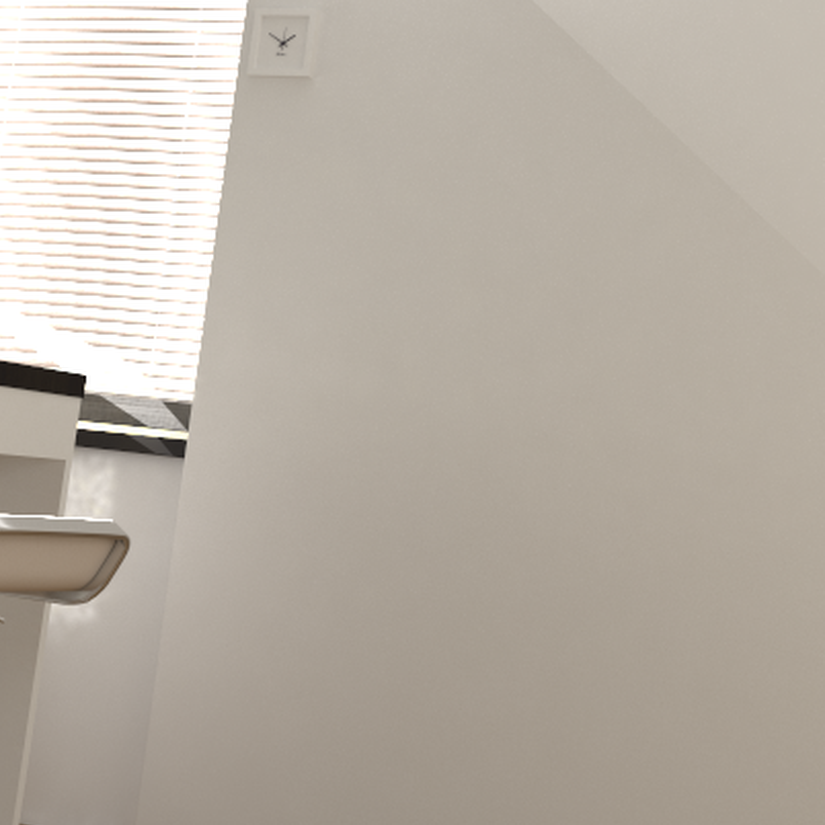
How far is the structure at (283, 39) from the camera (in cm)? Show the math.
Edge pixels: (251, 44), (316, 43)
True size ≈ 17.0 cm
Size in the image = √((316 - 251)² + (44 - 43)²) = 65 px
Focal length ≈ 1820 px
Depth = focal length × true size / size in the image = 1820 × 17.0 / 65 = 476.0 cm
